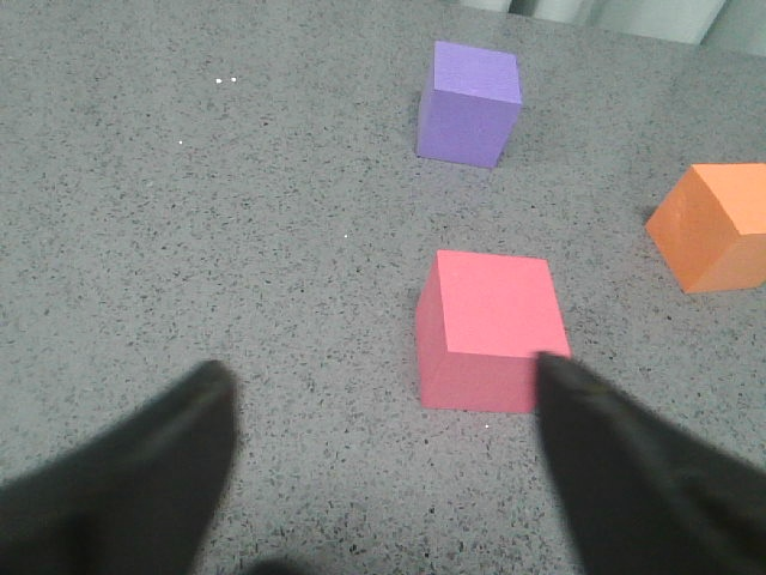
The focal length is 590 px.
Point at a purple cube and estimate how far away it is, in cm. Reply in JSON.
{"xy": [472, 95], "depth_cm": 39.0}
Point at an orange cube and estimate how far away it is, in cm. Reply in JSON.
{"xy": [706, 228], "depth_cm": 37.0}
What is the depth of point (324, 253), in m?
0.361
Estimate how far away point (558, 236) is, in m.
0.404
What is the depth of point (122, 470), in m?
0.073
